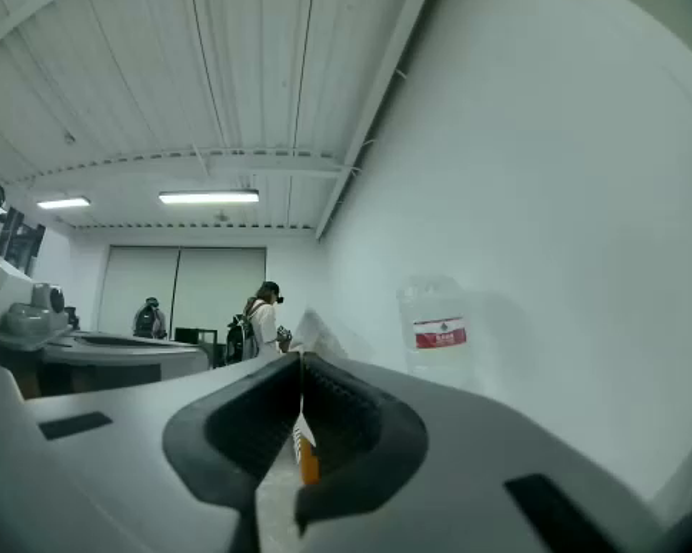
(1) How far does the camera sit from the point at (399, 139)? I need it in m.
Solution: 1.40 metres.
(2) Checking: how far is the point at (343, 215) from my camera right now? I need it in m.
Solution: 2.84 metres.
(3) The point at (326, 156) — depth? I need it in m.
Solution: 2.16 metres.
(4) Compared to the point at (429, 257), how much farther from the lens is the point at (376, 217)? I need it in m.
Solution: 0.66 metres.
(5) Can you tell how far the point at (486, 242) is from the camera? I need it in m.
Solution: 0.85 metres.
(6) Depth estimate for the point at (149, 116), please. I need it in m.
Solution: 1.11 metres.
